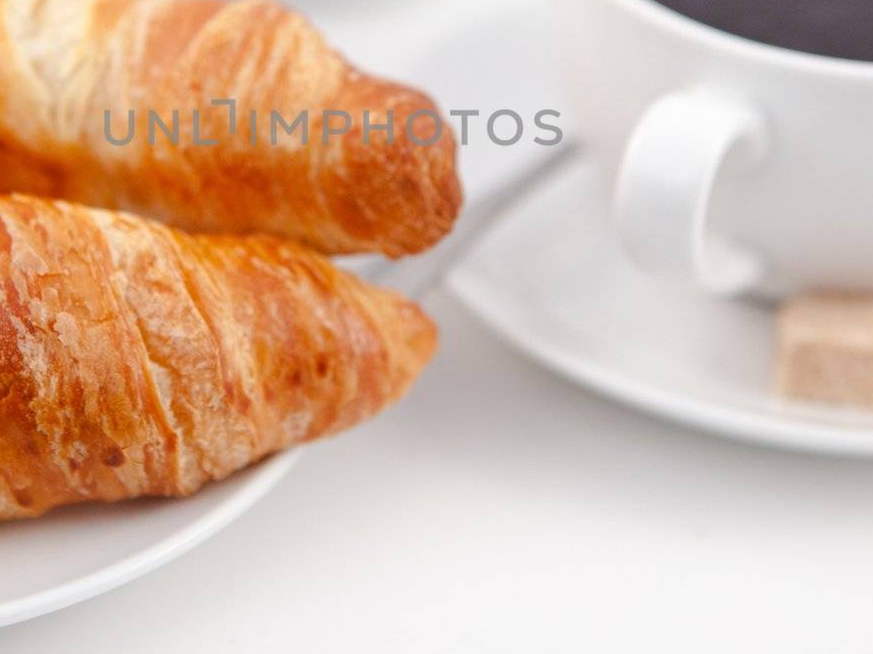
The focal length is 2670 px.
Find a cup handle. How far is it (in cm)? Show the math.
Location: (685, 188)
Edge pixels: (680, 277), (692, 89)
Apparent size = √((692 - 680)² + (277 - 89)²) = 188 px
True size ≈ 2.7 cm
Depth = focal length × true size / apparent size = 2670 × 2.7 / 188 = 38.3 cm
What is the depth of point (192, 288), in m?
0.369
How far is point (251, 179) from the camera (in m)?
0.392
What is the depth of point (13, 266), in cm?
36.2
